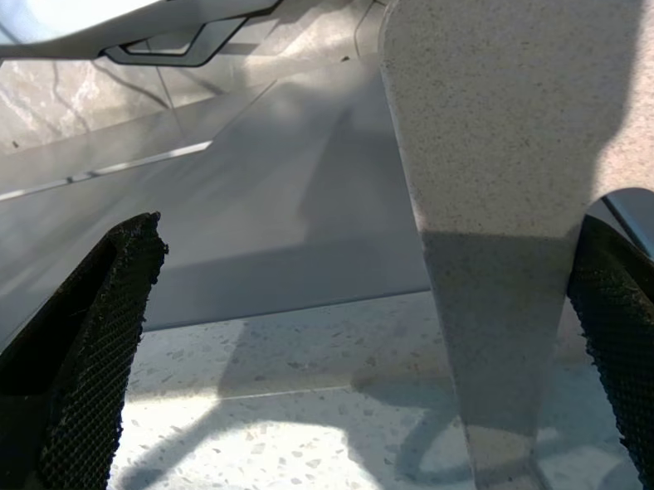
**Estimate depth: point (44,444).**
66 millimeters

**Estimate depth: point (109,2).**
664 millimeters

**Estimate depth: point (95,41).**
712 millimeters

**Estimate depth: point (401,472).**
157 millimeters

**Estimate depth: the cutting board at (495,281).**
107 millimeters

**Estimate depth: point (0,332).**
277 millimeters

